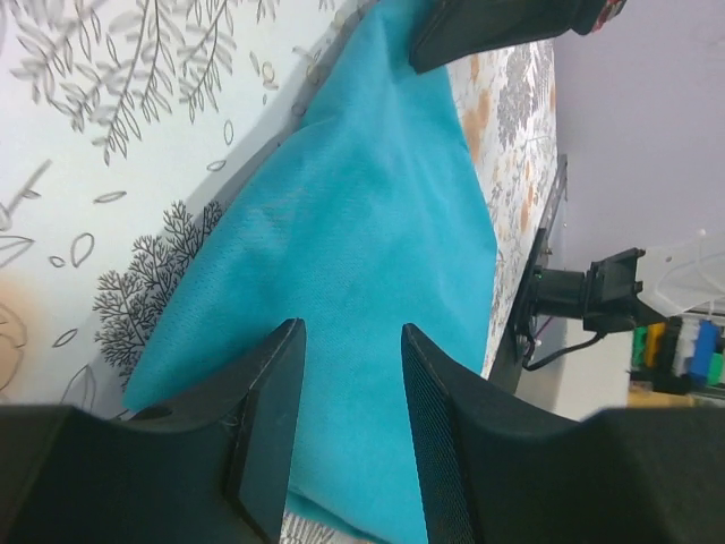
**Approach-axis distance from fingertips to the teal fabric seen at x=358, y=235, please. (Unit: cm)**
4.6 centimetres

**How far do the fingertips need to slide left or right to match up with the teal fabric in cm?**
right 0.3 centimetres

